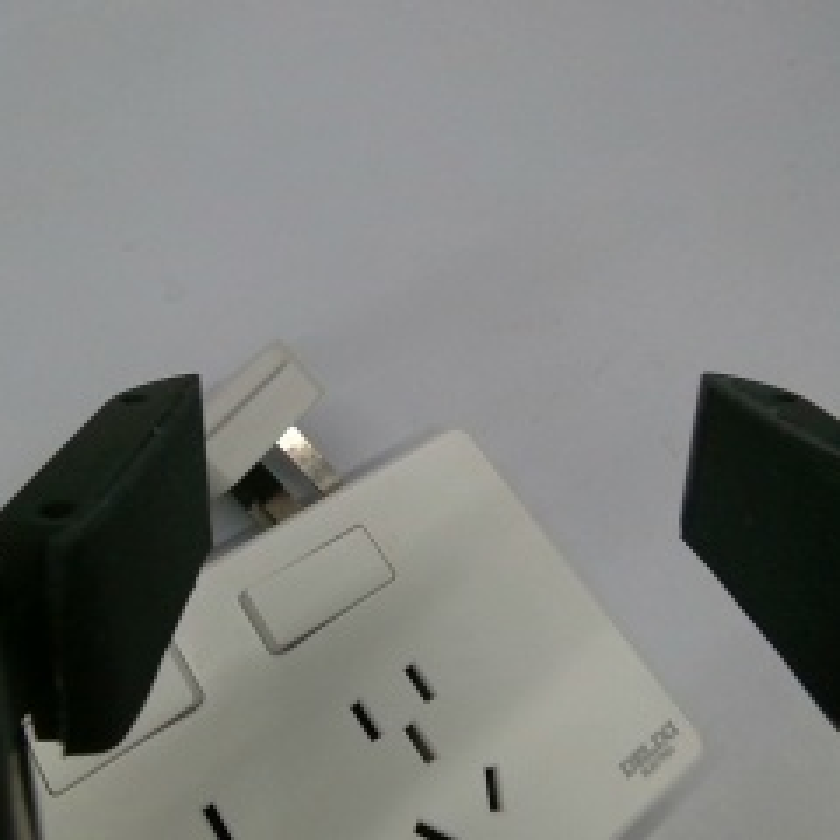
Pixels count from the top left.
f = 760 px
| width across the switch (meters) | 0.013 |
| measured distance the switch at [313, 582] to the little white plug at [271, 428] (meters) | 0.033 |
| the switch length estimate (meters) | 0.029 |
